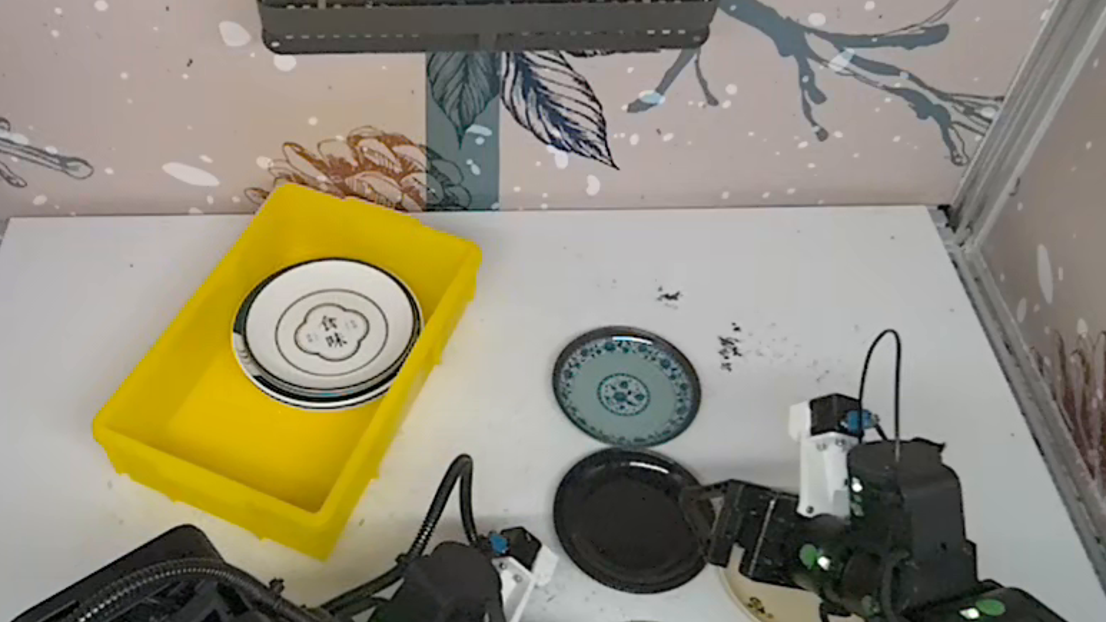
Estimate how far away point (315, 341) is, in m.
1.092
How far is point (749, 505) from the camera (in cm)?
76.8
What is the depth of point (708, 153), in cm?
124.2
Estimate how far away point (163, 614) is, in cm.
55.5
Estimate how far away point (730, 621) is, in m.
0.919
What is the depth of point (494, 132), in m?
1.215
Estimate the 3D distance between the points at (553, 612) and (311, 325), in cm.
38.9
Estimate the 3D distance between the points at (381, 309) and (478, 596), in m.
0.443
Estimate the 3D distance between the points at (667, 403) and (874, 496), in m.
0.414
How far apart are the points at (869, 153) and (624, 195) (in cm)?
28.8
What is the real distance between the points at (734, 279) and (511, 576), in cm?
52.4
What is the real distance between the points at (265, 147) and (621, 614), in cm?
66.2
